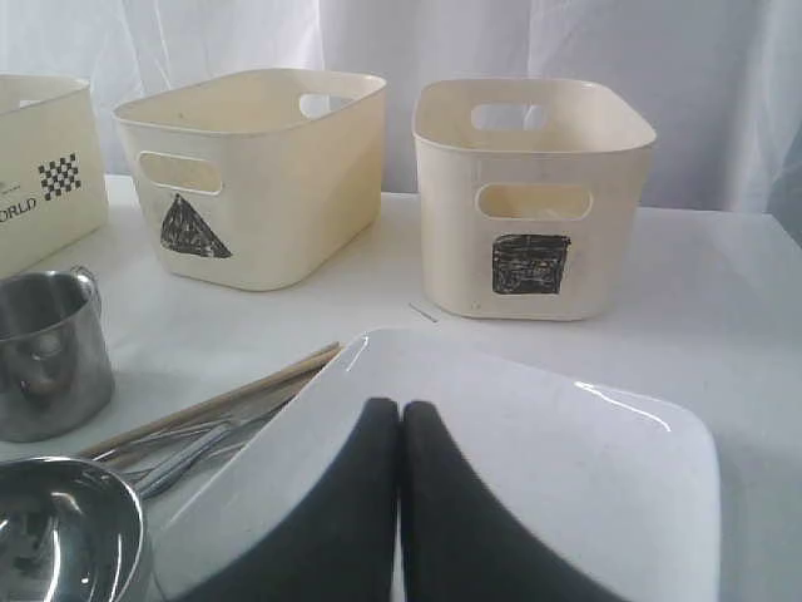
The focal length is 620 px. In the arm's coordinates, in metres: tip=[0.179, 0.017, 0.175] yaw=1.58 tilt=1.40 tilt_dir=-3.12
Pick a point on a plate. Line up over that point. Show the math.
Plate: pixel (552, 439)
Where the gripper would land: below the picture
Error right in the picture ≈ 0.081 m
Error up in the picture ≈ 0.171 m
Picture right, in the arm's axes = (cos(yaw), sin(yaw)) = (cos(1.58), sin(1.58)) = (-0.009, 1.000)
Picture up, in the arm's axes = (-sin(yaw), cos(yaw)) = (-1.000, -0.009)
Move = error right · picture right + error up · picture up = 0.081 · (-0.009, 1.000) + 0.171 · (-1.000, -0.009) = (-0.172, 0.079) m
Goal = tip + move = (0.179, 0.017) + (-0.172, 0.079) = (0.007, 0.096) m
Distance to move = √((-0.172)² + 0.079²) = 0.189 m
Lined up to begin with (within 0.02 m)? 0.189 ≥ 0.02, so no
